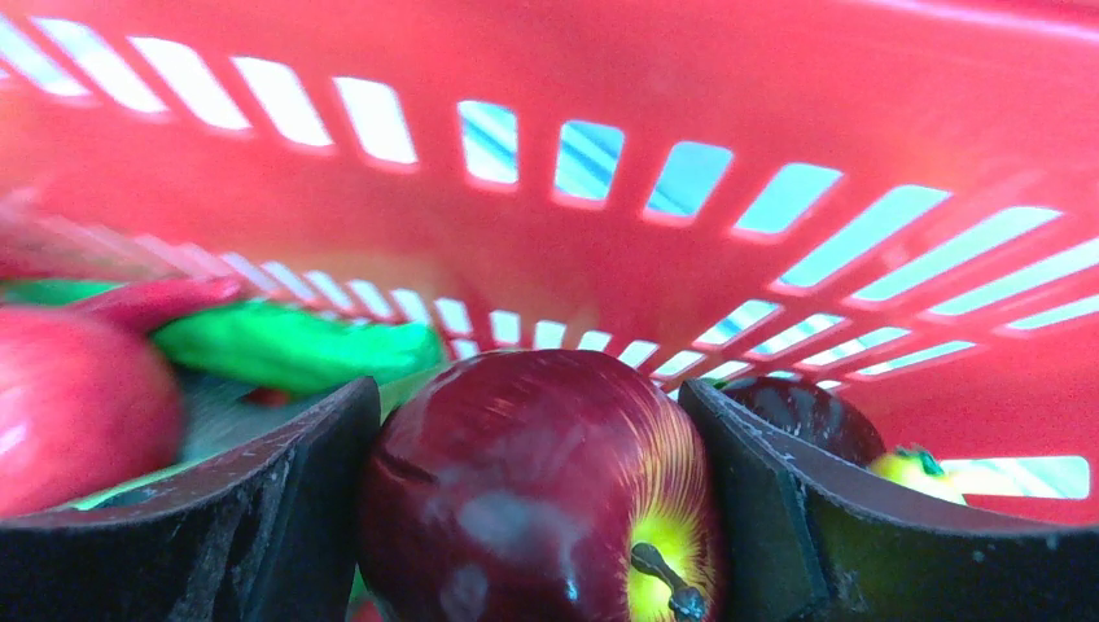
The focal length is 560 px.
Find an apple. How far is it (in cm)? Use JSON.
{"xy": [519, 493], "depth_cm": 8.9}
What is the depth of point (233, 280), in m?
0.182
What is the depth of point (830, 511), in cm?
7.2
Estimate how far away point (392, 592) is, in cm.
9.4
